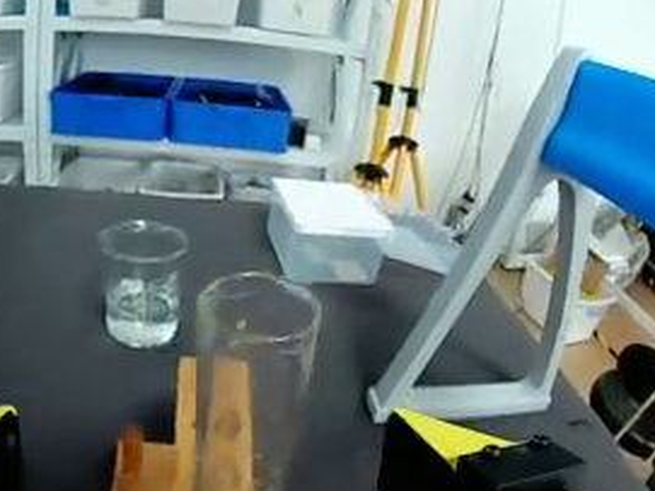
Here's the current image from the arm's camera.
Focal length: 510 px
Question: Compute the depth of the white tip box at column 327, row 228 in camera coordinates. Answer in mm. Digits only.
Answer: 500

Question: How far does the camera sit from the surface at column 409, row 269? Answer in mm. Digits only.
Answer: 588

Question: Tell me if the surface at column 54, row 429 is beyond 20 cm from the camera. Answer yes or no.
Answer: yes

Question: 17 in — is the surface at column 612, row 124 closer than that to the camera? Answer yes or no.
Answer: yes

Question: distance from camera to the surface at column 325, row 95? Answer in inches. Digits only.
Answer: 90.4

